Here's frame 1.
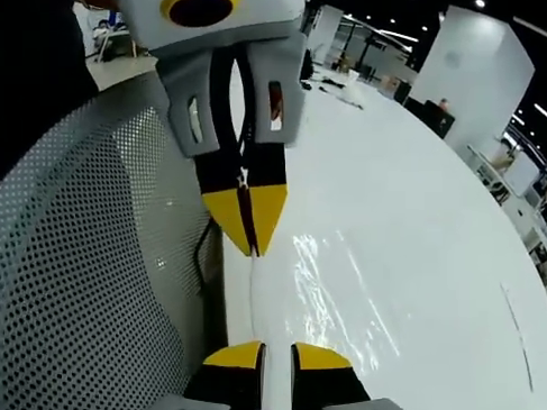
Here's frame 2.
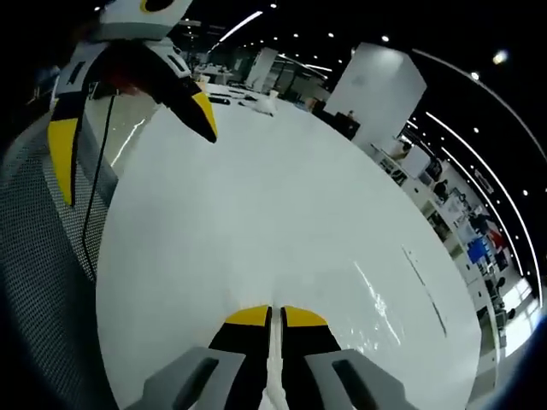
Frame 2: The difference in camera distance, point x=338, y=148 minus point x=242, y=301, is 628 millimeters.
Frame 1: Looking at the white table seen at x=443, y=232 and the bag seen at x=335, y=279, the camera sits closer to the bag.
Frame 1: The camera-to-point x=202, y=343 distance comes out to 164 millimeters.
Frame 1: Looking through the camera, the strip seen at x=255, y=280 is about 217 millimeters away.
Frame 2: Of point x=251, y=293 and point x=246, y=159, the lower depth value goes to point x=251, y=293.
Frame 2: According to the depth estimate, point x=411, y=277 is 311 millimeters from the camera.
